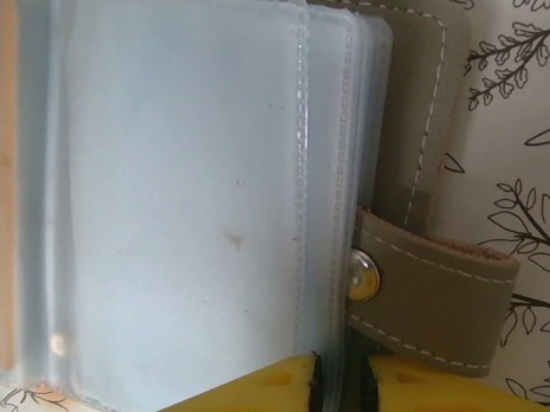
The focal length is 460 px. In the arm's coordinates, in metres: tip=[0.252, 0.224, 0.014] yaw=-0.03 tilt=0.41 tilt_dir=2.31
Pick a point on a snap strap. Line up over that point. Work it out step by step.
Snap strap: pixel (429, 294)
Where the gripper would land: (344, 374)
Gap right in the picture ≈ 0.017 m
Gap up in the picture ≈ 0.021 m
Picture right, in the arm's axes = (cos(yaw), sin(yaw)) = (cos(-0.03), sin(-0.03)) = (1.000, -0.030)
Picture up, in the arm's axes = (-sin(yaw), cos(yaw)) = (0.030, 1.000)
Move = gap right × picture right + gap up × picture up = 0.017 × (1.000, -0.030) + 0.021 × (0.030, 1.000) = (0.018, 0.020) m
New position = tip + move = (0.252, 0.224) + (0.018, 0.020) = (0.270, 0.244) m
Distance to move = √(0.018² + 0.020²) = 0.027 m
Lined up already (within 0.02 m)? 0.027 ≥ 0.02, so no
